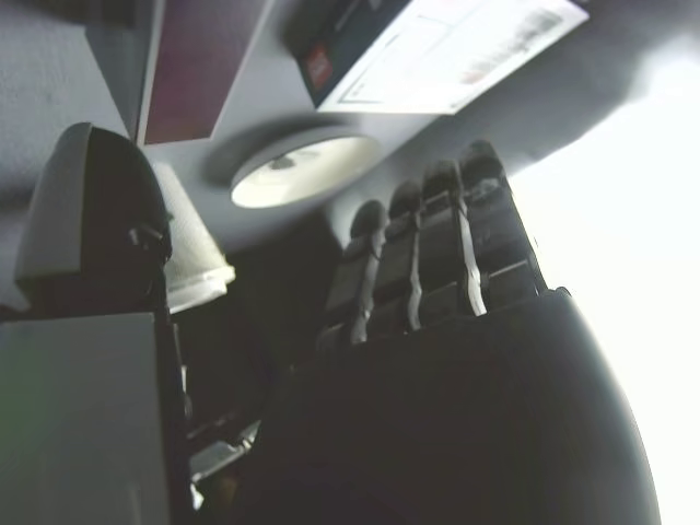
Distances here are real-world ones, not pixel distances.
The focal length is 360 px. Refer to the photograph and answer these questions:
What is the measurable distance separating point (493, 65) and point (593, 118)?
0.236 m

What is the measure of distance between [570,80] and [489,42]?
0.834ft

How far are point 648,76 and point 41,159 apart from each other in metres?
0.593

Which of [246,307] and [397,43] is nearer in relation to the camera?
[397,43]

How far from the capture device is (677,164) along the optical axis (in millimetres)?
440

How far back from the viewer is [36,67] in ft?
0.584

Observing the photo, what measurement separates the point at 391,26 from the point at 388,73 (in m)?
0.050

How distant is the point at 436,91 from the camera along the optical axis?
1.042ft

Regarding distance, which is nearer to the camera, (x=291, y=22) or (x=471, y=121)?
(x=291, y=22)

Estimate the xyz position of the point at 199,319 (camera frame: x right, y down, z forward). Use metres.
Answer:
(-0.484, 0.113, 0.996)

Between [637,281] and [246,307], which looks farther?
[246,307]

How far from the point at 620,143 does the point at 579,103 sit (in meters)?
0.075

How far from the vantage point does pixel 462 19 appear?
0.734 feet

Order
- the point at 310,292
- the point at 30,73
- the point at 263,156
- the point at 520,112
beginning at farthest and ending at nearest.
1. the point at 310,292
2. the point at 520,112
3. the point at 263,156
4. the point at 30,73

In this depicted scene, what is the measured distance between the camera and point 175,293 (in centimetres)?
29.7

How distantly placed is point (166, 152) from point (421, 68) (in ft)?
0.744

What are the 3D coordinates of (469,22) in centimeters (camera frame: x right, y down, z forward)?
(6.1, -16.6, 23.1)

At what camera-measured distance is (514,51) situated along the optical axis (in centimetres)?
30.2

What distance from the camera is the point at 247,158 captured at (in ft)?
1.279

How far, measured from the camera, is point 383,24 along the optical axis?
20.3 cm

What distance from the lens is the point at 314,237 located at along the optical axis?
0.864 metres

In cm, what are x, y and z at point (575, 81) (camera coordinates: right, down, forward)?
(25.2, -24.8, 44.8)

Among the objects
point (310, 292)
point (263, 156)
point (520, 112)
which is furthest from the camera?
point (310, 292)
